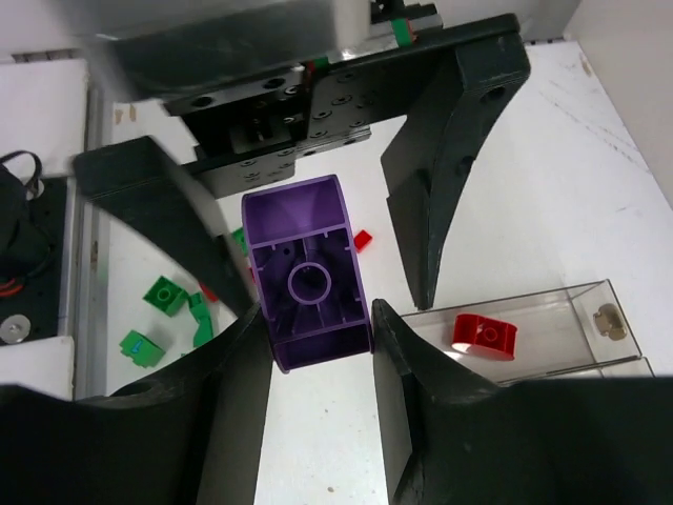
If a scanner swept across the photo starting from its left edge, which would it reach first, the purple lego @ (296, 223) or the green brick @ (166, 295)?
The green brick
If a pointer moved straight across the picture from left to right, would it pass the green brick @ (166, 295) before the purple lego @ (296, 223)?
Yes
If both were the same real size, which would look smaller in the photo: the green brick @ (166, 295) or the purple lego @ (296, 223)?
The green brick
